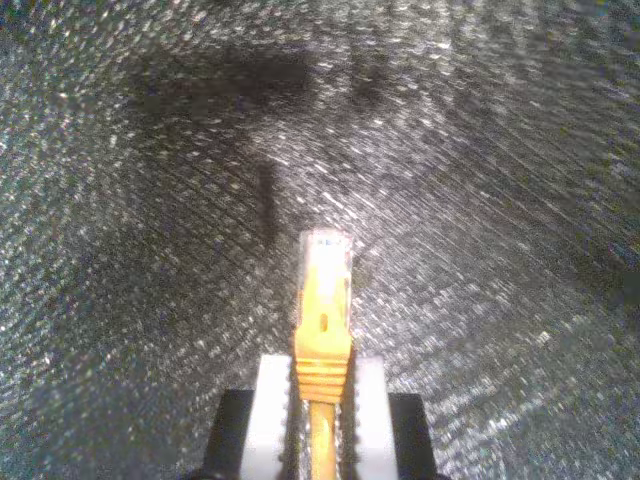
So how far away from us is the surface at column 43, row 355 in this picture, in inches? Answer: about 11.5 inches
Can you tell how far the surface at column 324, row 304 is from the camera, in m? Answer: about 0.128 meters
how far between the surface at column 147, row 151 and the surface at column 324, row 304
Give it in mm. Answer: about 195 millimeters
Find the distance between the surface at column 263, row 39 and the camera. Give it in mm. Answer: about 294 millimeters
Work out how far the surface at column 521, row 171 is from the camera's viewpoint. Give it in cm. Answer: about 31.0 centimeters
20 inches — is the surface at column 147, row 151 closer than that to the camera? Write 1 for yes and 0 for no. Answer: 1
